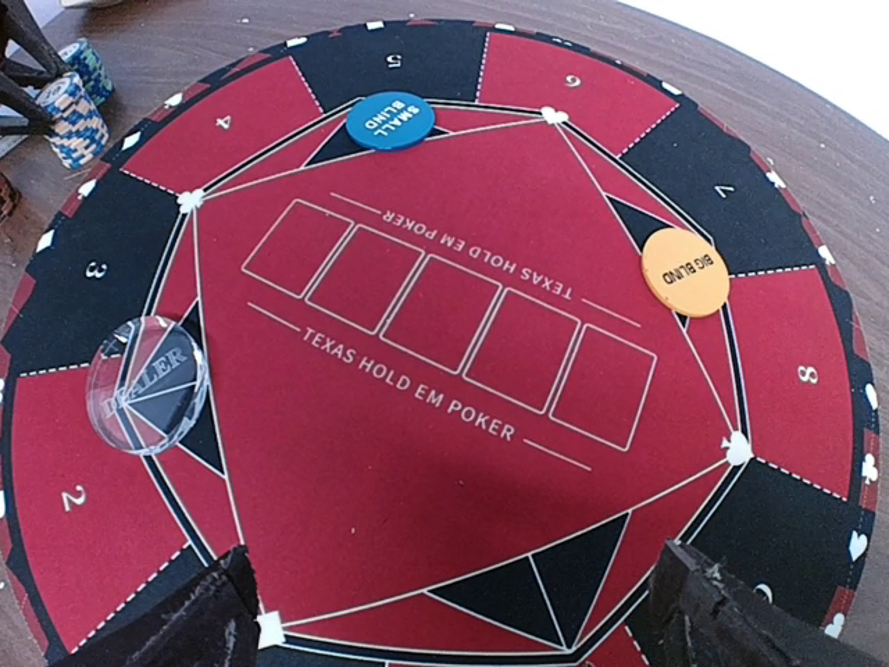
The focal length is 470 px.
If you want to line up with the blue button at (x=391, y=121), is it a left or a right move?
Left

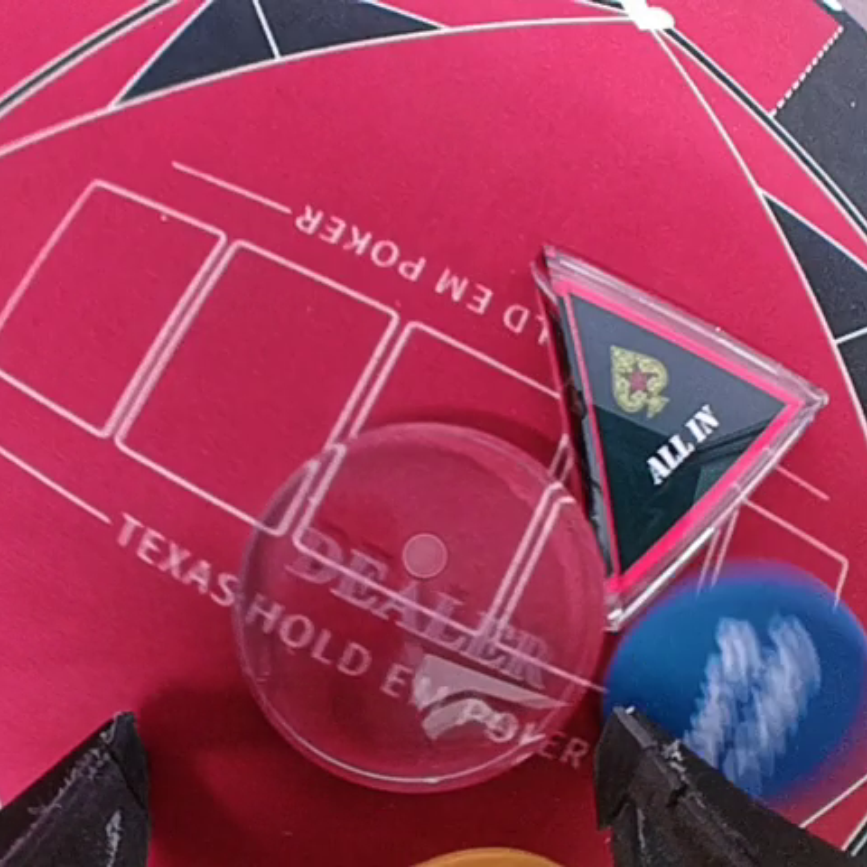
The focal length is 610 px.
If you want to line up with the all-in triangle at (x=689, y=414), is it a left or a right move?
Right

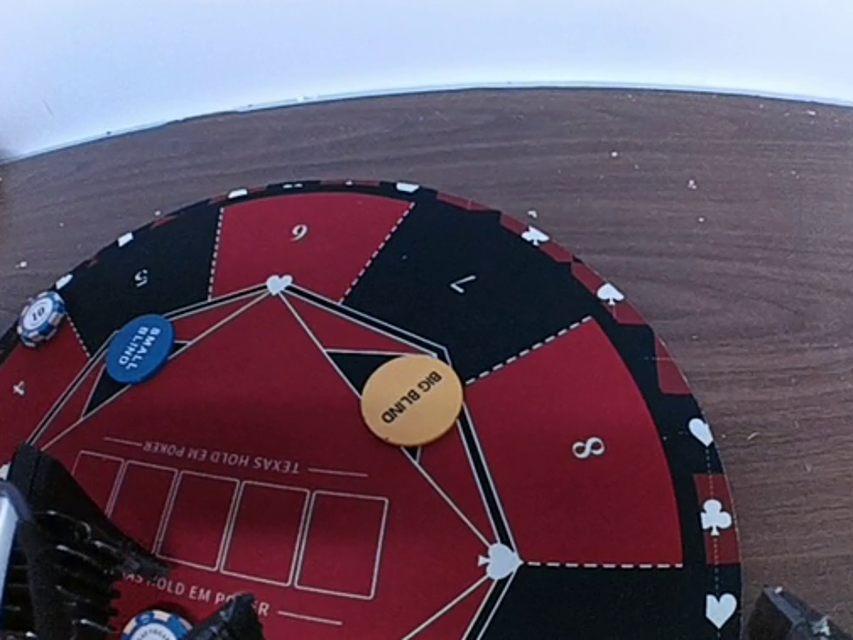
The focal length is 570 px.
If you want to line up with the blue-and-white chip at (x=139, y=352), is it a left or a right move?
Left

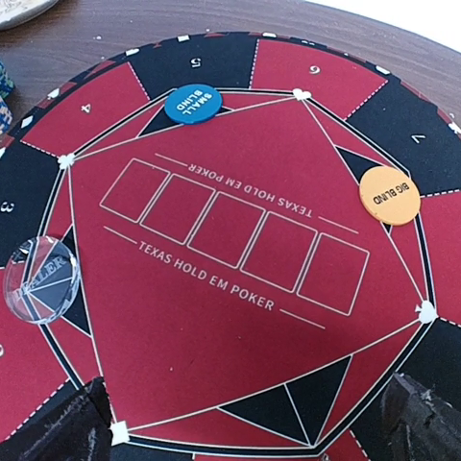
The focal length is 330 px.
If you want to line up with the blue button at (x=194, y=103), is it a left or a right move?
Left

